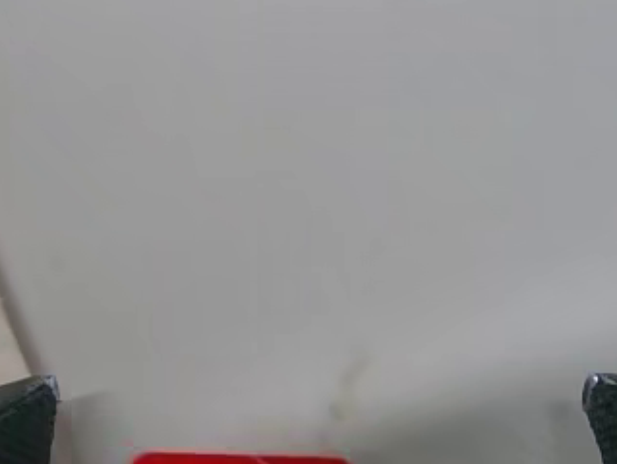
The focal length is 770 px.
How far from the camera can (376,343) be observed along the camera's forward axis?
12.2 centimetres

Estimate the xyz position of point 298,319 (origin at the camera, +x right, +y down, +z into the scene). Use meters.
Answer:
(-0.002, 0.014, 0.124)

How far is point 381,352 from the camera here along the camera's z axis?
12.1 centimetres

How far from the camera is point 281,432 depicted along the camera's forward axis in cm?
11.0

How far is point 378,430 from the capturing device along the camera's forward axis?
11.2 cm

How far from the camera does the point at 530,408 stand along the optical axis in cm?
11.7

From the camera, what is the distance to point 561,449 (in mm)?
113

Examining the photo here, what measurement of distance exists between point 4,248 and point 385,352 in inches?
2.59

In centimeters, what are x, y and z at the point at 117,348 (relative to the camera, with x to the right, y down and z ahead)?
(-3.0, 1.8, 11.6)

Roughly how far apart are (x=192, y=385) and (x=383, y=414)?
0.096 feet

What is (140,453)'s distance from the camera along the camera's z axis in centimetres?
10.6

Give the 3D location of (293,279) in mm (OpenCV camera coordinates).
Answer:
(-3, 8, 129)

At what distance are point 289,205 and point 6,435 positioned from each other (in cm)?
7.4

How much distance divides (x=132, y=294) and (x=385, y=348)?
0.04 meters

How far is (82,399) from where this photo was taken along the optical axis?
110 mm

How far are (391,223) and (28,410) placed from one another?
0.08 metres

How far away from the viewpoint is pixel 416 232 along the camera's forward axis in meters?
0.14
